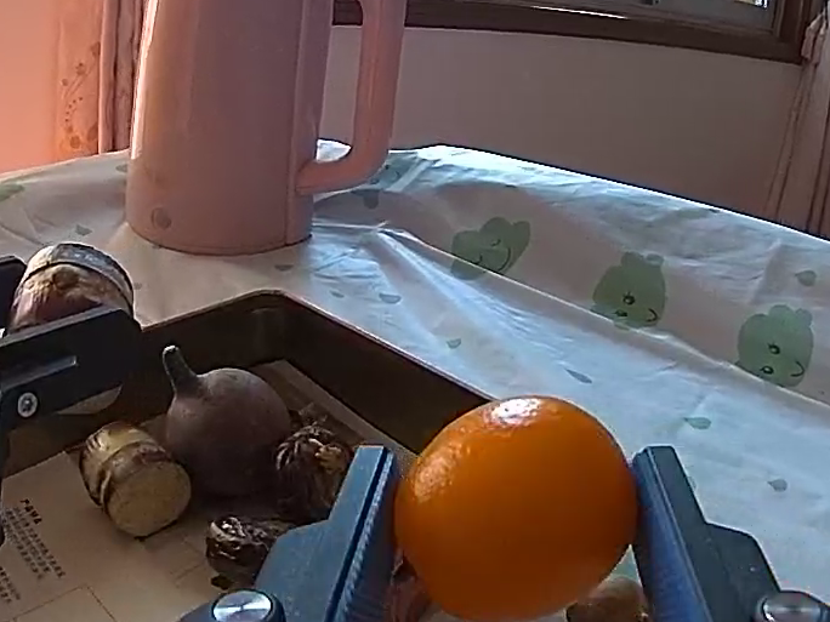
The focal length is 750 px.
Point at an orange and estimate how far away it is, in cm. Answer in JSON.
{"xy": [516, 508], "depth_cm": 10.2}
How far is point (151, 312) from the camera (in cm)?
36.6
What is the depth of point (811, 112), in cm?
217.3
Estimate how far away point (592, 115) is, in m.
1.694
